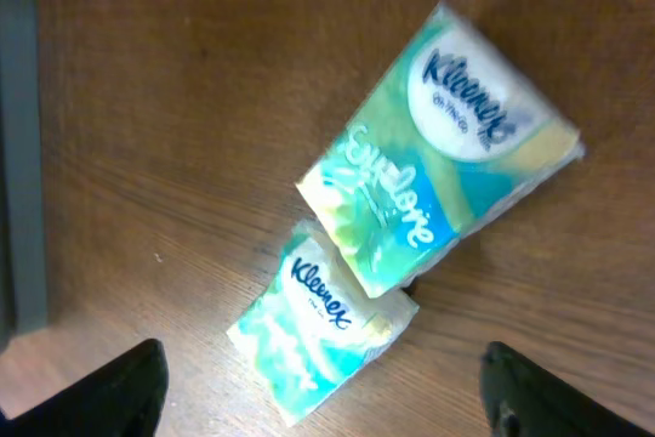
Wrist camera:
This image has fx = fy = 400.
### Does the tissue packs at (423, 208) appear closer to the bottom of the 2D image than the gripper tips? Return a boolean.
False

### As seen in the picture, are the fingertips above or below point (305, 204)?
Below

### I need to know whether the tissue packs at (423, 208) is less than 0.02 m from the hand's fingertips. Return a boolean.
False

